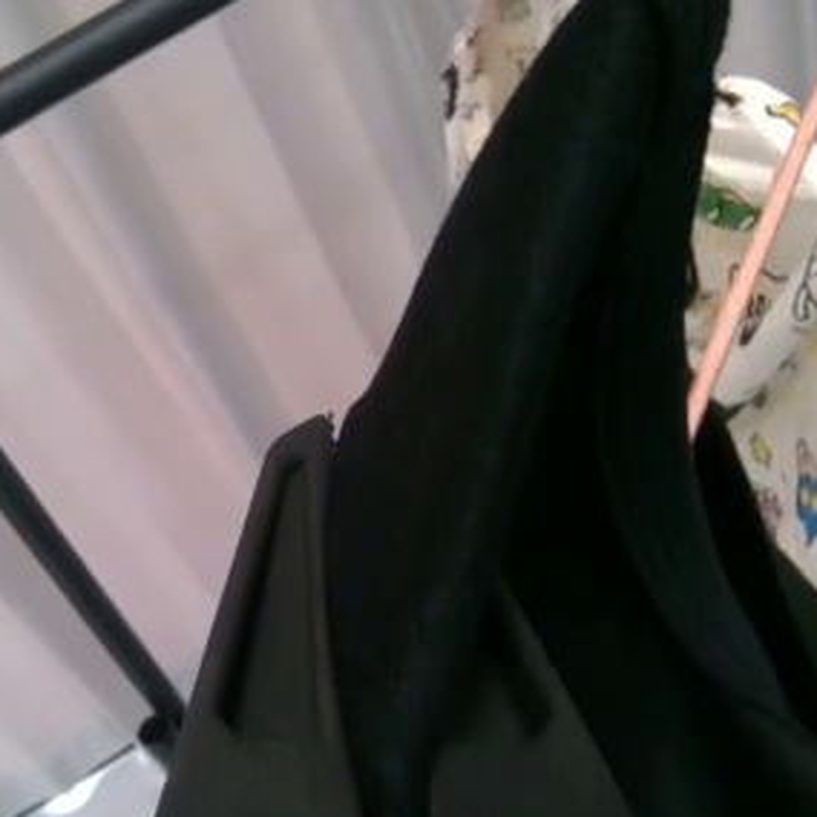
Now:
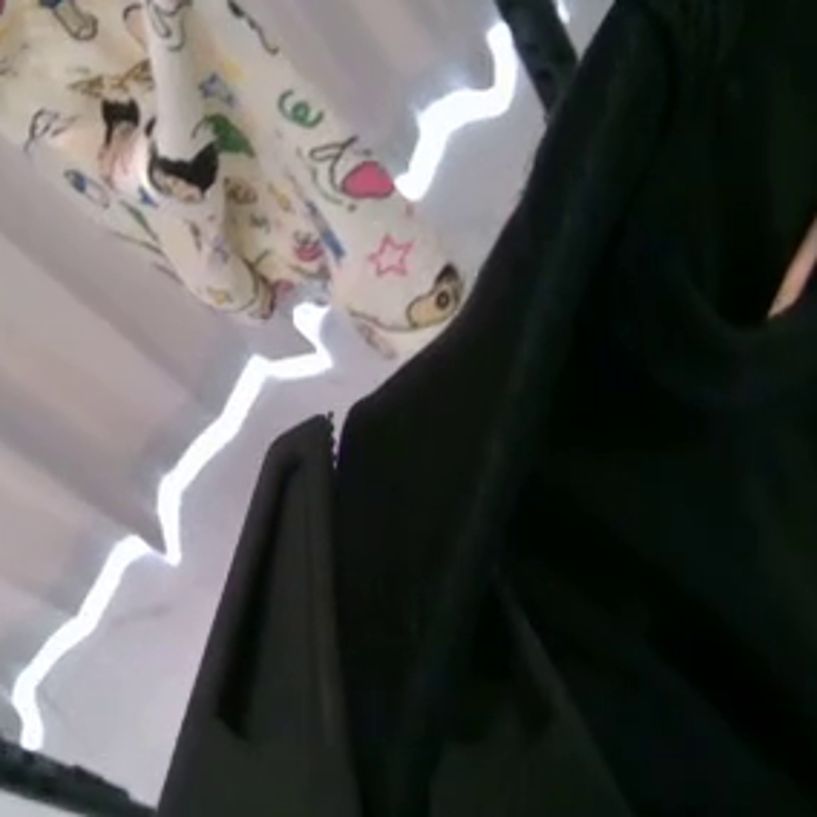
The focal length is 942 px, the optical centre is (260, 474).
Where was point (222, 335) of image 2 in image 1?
hidden
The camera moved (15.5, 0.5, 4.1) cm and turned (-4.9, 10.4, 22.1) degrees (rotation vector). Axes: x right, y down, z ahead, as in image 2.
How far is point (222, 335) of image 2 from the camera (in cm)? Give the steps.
Match in image 1: hidden, so can't triangulate
Depth by eye ≈ 155.5 cm
